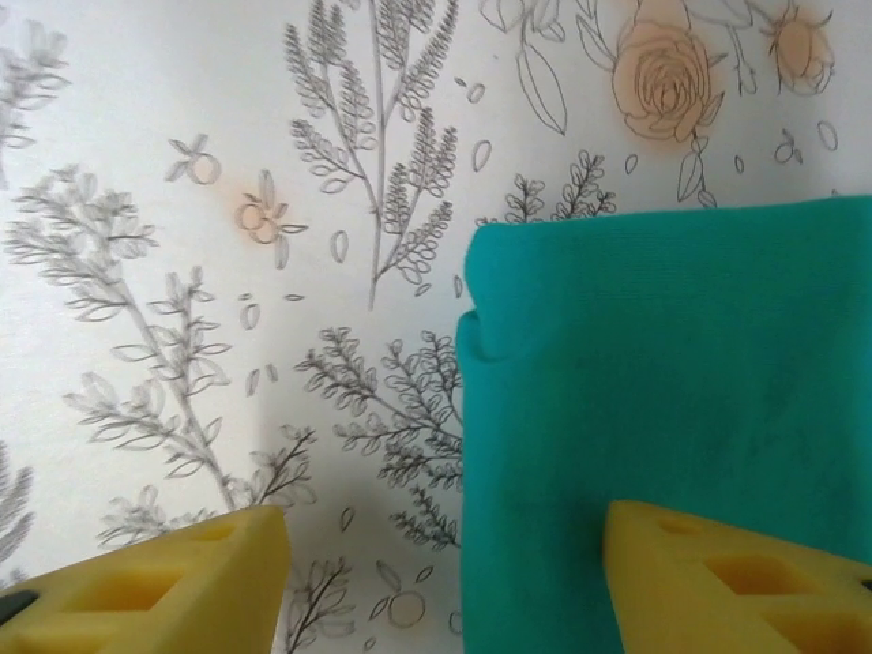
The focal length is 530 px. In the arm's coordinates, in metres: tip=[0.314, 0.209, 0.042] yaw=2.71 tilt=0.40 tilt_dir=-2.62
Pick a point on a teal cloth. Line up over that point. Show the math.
Teal cloth: at (673, 360)
Where the gripper would land: (414, 468)
Error right in the picture ≈ 0.046 m
Error up in the picture ≈ 0.028 m
Picture right, in the arm's axes = (cos(yaw), sin(yaw)) = (cos(2.71), sin(2.71)) = (-0.908, 0.418)
Picture up, in the arm's axes = (-sin(yaw), cos(yaw)) = (-0.418, -0.908)
Move = error right * picture right + error up * picture up = 0.046 * (-0.908, 0.418) + 0.028 * (-0.418, -0.908) = (-0.053, -0.006) m
Goal = tip + move = (0.314, 0.209) + (-0.053, -0.006) = (0.261, 0.203) m
Distance to move = sqrt((-0.053)^2 + (-0.006)^2) = 0.053 m
Lined up before the move (within 0.02 m)? 0.053 >= 0.02, so no
